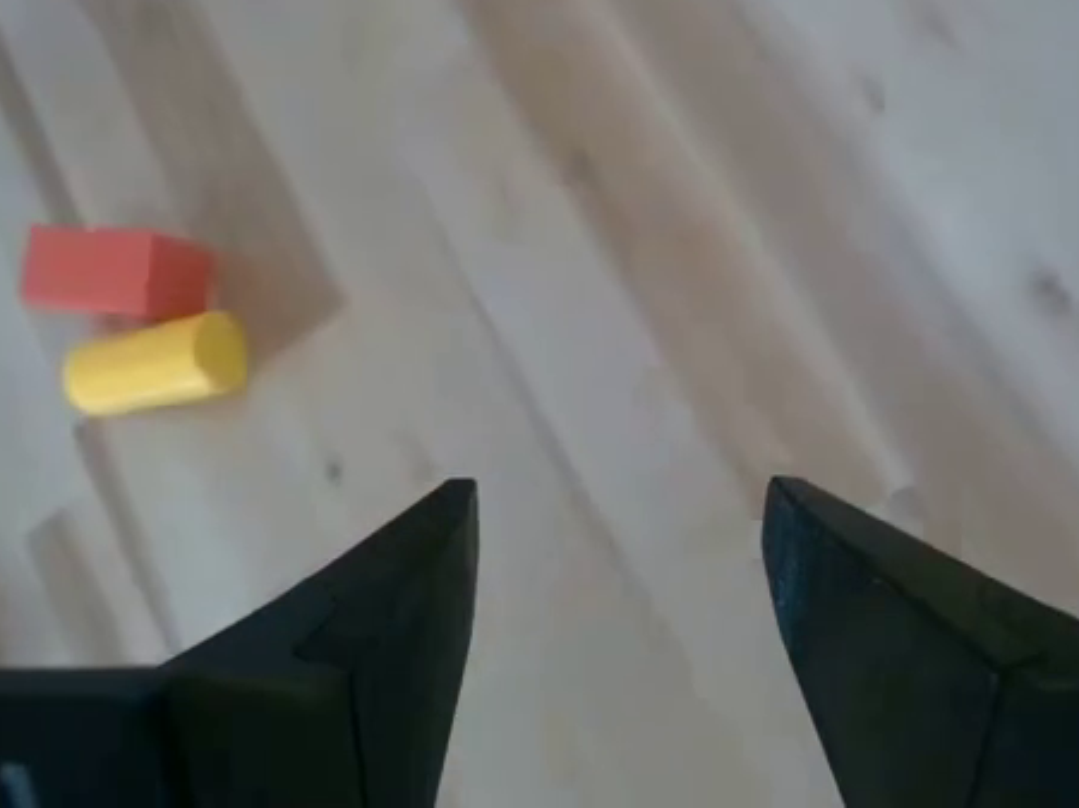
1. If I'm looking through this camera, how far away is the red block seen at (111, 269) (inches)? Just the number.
11.0
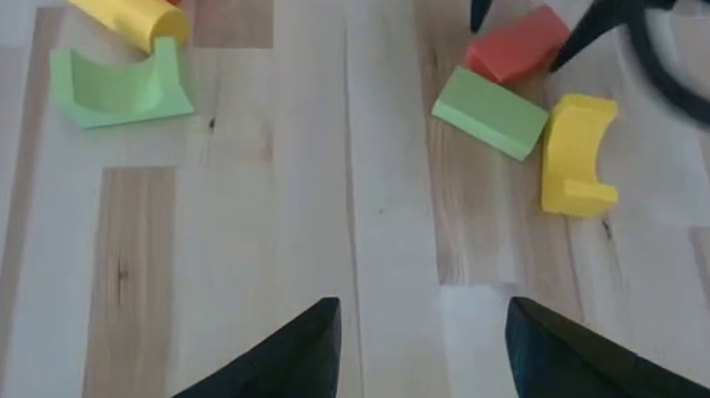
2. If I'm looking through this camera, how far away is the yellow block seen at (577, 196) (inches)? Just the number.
9.4
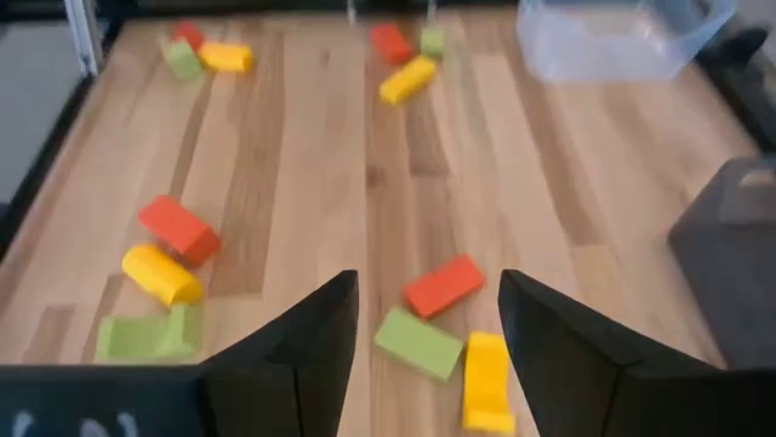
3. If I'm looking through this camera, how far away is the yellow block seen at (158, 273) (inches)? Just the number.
12.0
